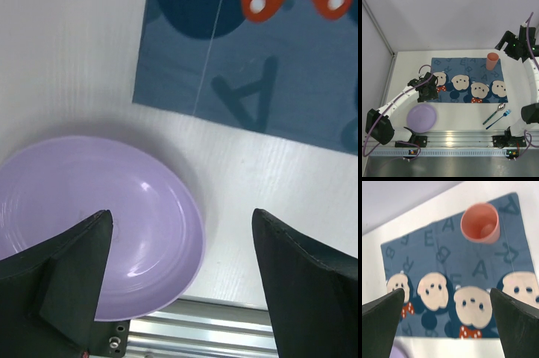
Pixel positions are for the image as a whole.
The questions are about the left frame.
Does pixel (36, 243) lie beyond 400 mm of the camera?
no
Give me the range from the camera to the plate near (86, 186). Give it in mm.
265 mm
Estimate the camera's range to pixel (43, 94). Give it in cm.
22.9 cm
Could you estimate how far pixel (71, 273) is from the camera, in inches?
3.8 in
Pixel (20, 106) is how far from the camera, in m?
0.233 m
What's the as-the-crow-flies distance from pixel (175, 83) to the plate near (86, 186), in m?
0.122 m
